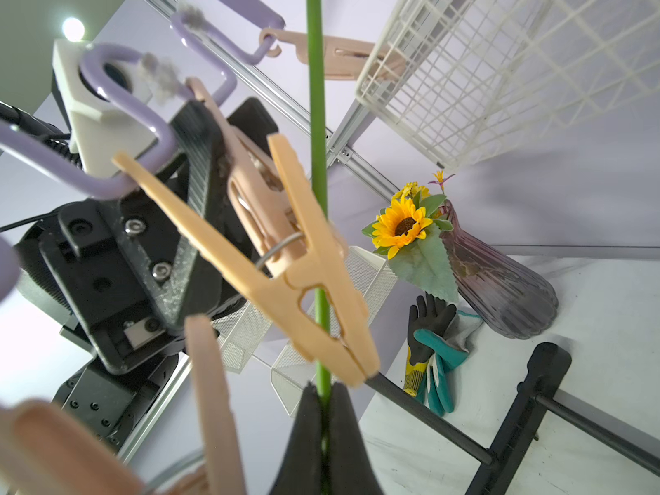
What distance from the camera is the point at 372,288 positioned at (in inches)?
21.10

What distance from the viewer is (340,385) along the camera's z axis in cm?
9.0

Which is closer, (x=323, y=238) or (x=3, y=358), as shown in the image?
(x=323, y=238)

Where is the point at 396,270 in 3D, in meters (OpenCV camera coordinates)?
(0.079, 0.026, 0.333)

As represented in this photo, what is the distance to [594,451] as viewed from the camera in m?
0.30

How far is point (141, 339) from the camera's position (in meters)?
0.12

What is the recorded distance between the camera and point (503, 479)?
338mm

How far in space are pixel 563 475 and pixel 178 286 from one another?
1.387 ft

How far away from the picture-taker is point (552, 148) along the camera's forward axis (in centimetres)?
34.1

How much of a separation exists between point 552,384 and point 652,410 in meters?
0.08

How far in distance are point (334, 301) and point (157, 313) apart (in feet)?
0.29

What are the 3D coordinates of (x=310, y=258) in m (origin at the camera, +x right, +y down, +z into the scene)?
(-0.005, 0.002, 0.067)

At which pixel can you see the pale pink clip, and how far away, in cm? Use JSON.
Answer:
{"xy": [249, 193], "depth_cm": 7.9}

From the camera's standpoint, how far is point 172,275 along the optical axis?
10.1 cm

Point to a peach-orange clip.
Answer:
(286, 278)

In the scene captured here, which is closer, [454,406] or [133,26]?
[454,406]

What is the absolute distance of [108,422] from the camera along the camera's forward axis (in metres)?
0.19

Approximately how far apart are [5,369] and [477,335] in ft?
3.04

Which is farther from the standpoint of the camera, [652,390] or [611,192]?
[611,192]
